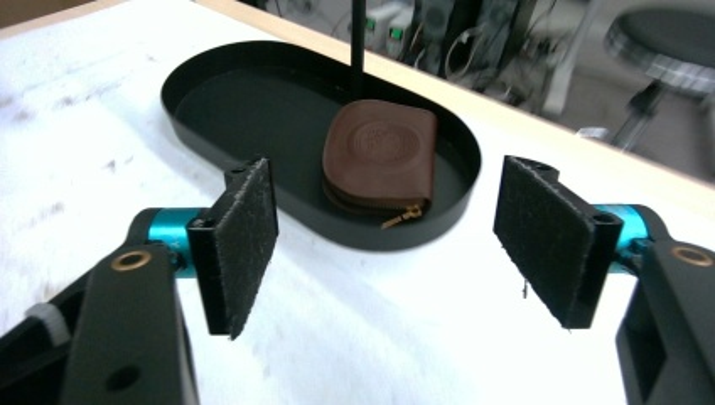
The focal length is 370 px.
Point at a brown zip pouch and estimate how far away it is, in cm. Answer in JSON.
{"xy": [380, 156], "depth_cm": 27.3}
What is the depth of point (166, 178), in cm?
29.3
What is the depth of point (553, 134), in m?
0.345
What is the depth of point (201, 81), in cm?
37.5
